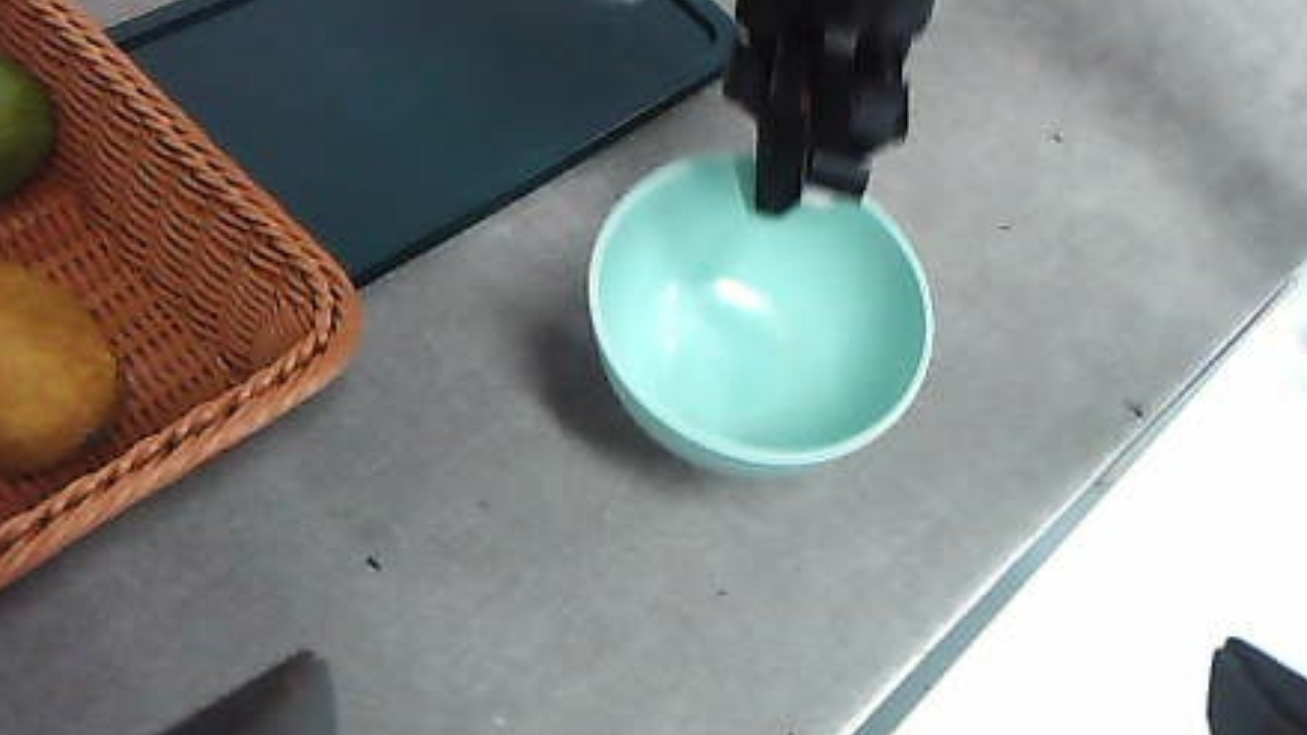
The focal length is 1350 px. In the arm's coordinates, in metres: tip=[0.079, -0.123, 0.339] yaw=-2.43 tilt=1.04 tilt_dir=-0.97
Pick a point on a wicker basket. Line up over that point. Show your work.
Wicker basket: at (248, 284)
Spot straight below the gripper: below the image
Gap right in the image ≈ -0.139 m
Gap up in the image ≈ 0.258 m
Image right, in the arm's axes = (cos(yaw), sin(yaw)) = (cos(-2.43), sin(-2.43)) = (-0.757, -0.653)
Image up, in the arm's axes = (-sin(yaw), cos(yaw)) = (0.653, -0.757)
Move = gap right × image right + gap up × image up = -0.139 × (-0.757, -0.653) + 0.258 × (0.653, -0.757) = (0.274, -0.105) m
Goal = tip + move = (0.079, -0.123) + (0.274, -0.105) = (0.353, -0.228) m
Distance to move = √(0.274² + (-0.105)²) = 0.293 m
Lined up before moving (within 0.02 m)? 0.293 ≥ 0.02, so no
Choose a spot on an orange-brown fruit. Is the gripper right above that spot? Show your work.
Orange-brown fruit: at (7, 367)
Spot straight below the gripper: below the image
Gap right in the image ≈ -0.196 m
Gap up in the image ≈ 0.205 m
Image right, in the arm's axes = (cos(yaw), sin(yaw)) = (cos(-2.43), sin(-2.43)) = (-0.757, -0.653)
Image up, in the arm's axes = (-sin(yaw), cos(yaw)) = (0.653, -0.757)
Move = gap right × image right + gap up × image up = -0.196 × (-0.757, -0.653) + 0.205 × (0.653, -0.757) = (0.282, -0.027) m
Goal = tip + move = (0.079, -0.123) + (0.282, -0.027) = (0.361, -0.150) m
Distance to move = √(0.282² + (-0.027)²) = 0.283 m
Lined up (within 0.02 m)? 0.283 ≥ 0.02, so no
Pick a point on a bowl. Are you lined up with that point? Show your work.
Bowl: at (760, 316)
Spot straight below the gripper: below the image
Gap right in the image ≈ 0.045 m
Gap up in the image ≈ 0.289 m
Image right, in the arm's axes = (cos(yaw), sin(yaw)) = (cos(-2.43), sin(-2.43)) = (-0.757, -0.653)
Image up, in the arm's axes = (-sin(yaw), cos(yaw)) = (0.653, -0.757)
Move = gap right × image right + gap up × image up = 0.045 × (-0.757, -0.653) + 0.289 × (0.653, -0.757) = (0.155, -0.248) m
Goal = tip + move = (0.079, -0.123) + (0.155, -0.248) = (0.234, -0.371) m
Distance to move = √(0.155² + (-0.248)²) = 0.292 m
Lined up (within 0.02 m)? 0.292 ≥ 0.02, so no
